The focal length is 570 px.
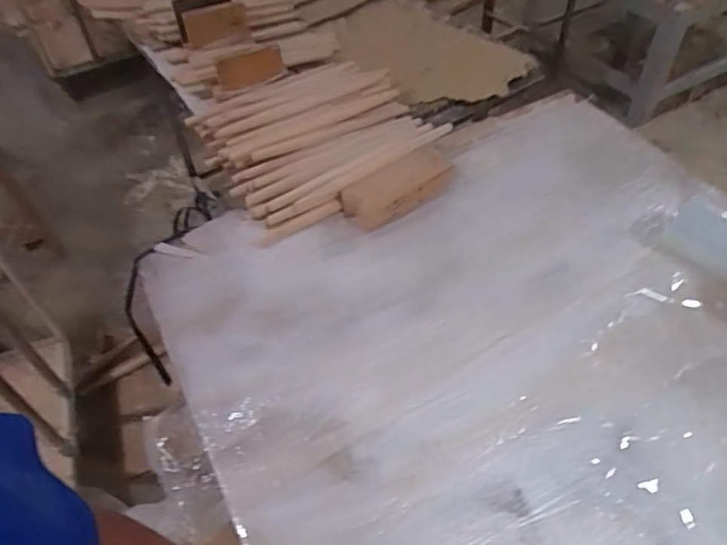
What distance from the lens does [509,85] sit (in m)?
1.291

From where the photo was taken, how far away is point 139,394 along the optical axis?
1.679 meters

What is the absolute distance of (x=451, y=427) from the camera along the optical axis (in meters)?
0.771

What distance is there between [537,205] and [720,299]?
1.112ft

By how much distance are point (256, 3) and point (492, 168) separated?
817 mm

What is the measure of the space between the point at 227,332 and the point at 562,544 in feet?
1.802

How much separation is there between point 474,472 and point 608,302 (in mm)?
358

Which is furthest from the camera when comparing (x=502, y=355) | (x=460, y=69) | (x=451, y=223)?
(x=460, y=69)

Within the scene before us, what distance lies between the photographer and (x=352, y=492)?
72.8cm

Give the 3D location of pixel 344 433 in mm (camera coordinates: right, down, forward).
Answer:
(-26, 219, 774)

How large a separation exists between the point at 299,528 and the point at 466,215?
606 millimetres

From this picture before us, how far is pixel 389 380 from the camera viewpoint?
0.823 metres

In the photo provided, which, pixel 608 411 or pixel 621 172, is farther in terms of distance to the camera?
pixel 621 172

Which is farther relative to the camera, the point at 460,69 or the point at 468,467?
the point at 460,69

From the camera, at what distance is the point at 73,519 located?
0.375m

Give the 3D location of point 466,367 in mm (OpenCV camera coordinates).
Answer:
(153, 141, 839)

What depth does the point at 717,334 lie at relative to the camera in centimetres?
85.5

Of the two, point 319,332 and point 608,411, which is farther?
point 319,332

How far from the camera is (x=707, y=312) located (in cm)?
87.6

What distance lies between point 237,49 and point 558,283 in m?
0.937

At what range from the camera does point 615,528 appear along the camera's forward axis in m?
0.677

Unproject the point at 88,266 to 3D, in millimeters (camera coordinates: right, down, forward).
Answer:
(-943, -22, 1946)

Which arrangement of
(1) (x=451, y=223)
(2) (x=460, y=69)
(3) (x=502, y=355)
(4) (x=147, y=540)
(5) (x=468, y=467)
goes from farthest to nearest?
(2) (x=460, y=69)
(1) (x=451, y=223)
(3) (x=502, y=355)
(5) (x=468, y=467)
(4) (x=147, y=540)
